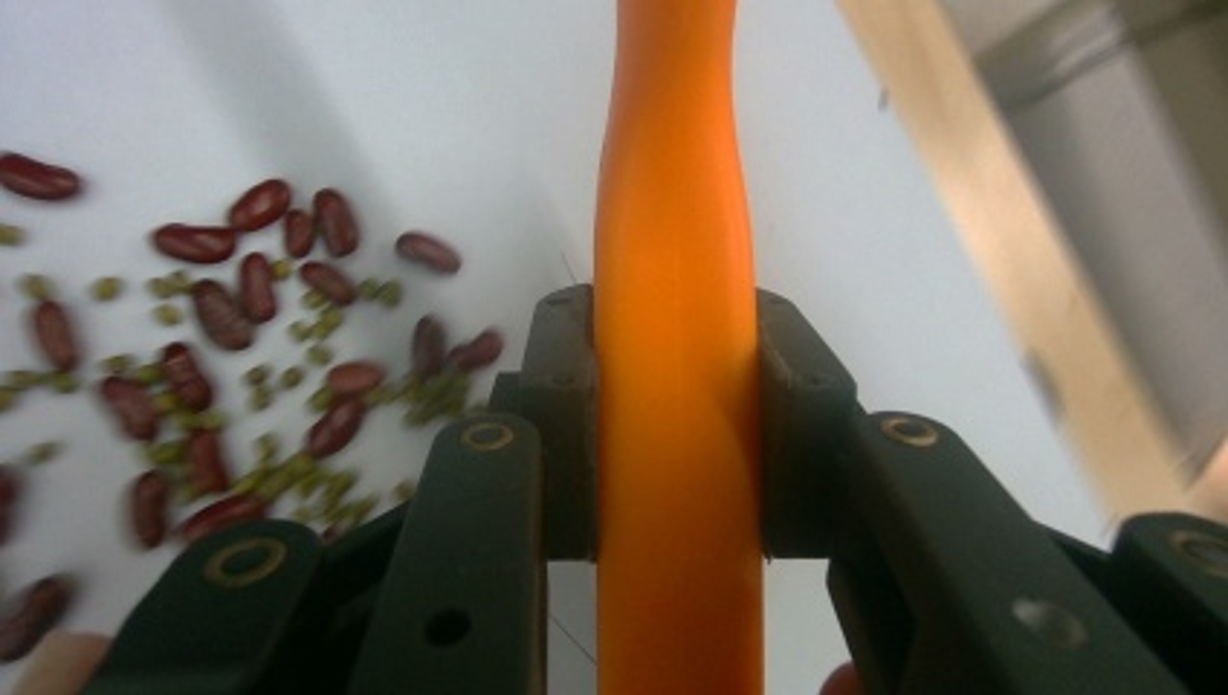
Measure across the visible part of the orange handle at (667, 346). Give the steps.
True span ~ 1.9 cm
Edge pixels: (598, 347), (754, 346)
Span in pixels = sqrt((754 - 598)**2 + (347 - 346)**2) = 156 px
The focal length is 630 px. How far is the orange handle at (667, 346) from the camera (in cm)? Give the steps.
Depth = focal length * true span / span in pixels = 630 * 1.9 / 156 = 7.7 cm
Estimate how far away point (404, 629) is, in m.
0.05
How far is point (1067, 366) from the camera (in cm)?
30.0
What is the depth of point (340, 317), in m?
0.15
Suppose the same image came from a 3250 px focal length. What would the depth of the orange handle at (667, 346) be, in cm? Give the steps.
Depth = focal length * true span / span in pixels = 3250 * 1.9 / 156 = 39.6 cm
